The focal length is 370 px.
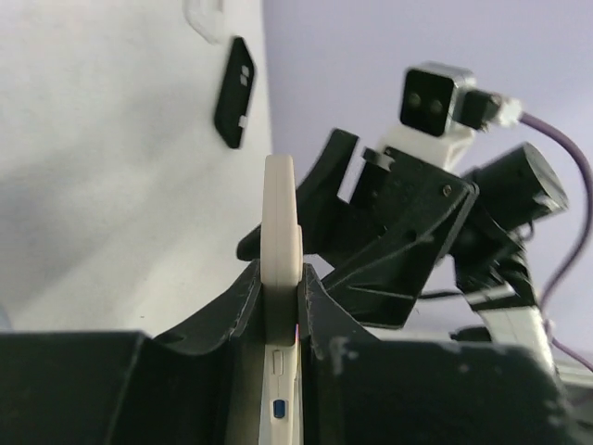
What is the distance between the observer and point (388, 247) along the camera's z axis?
0.214 m

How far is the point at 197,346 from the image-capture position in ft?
0.217

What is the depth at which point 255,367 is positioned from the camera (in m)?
0.102

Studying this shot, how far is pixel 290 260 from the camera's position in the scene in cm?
11.8

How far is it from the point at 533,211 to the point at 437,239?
0.329ft

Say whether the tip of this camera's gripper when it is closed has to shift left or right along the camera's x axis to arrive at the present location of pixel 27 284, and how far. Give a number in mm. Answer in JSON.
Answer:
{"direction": "left", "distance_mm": 167}

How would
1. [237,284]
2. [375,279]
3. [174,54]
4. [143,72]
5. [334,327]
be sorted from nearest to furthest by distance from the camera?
1. [334,327]
2. [237,284]
3. [375,279]
4. [143,72]
5. [174,54]

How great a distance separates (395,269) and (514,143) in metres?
0.589

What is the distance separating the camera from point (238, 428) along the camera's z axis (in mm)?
77

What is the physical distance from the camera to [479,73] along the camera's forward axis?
627mm

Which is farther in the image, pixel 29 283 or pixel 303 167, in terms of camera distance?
pixel 303 167

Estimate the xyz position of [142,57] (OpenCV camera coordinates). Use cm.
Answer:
(-13.7, -15.2, 32.5)

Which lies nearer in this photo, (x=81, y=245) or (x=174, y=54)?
(x=81, y=245)

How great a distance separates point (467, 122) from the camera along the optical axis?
236 millimetres

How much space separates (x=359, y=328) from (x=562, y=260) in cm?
85.9

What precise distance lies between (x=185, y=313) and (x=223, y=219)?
0.485 ft

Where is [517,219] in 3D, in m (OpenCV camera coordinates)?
(0.168, -0.006, 0.273)

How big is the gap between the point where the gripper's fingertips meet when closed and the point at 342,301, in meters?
0.079

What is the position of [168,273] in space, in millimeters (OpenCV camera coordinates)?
(-137, 51, 393)

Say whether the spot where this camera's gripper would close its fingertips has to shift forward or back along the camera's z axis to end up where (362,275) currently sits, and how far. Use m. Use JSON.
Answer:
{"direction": "forward", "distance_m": 0.065}

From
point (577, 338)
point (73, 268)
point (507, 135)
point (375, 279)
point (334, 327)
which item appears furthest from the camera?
point (577, 338)

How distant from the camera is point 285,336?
12.5 cm

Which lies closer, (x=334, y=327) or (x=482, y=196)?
(x=334, y=327)

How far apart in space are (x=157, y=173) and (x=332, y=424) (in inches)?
14.03

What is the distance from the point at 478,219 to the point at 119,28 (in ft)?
1.079

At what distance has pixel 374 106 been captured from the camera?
687 millimetres

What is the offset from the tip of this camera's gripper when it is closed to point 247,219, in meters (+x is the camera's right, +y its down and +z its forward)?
(-0.074, -0.030, 0.469)
